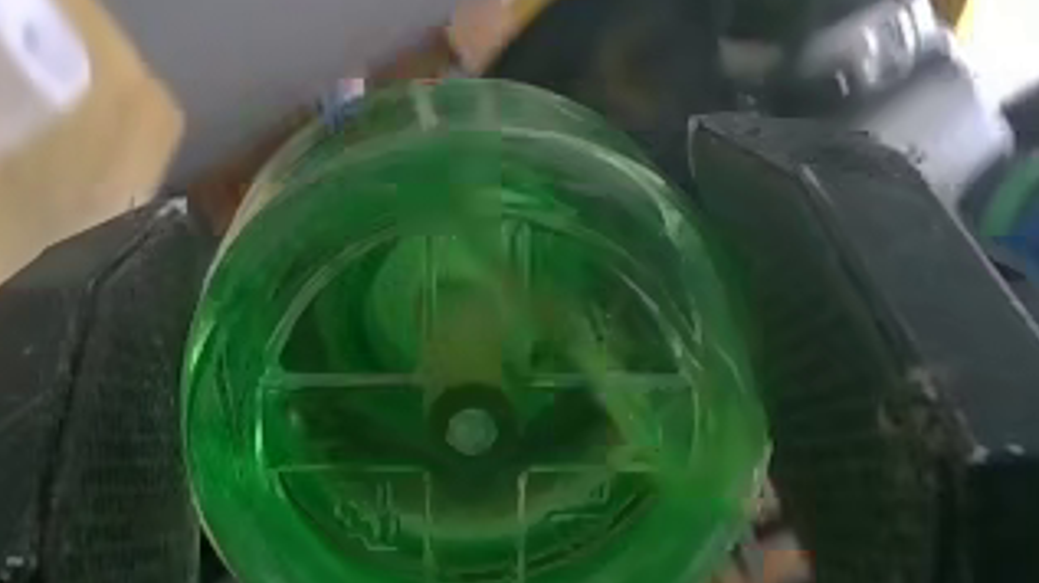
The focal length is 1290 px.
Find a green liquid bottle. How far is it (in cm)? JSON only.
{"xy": [480, 427], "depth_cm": 9.6}
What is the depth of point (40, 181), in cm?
54.6
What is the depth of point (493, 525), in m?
0.10
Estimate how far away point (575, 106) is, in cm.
10.5
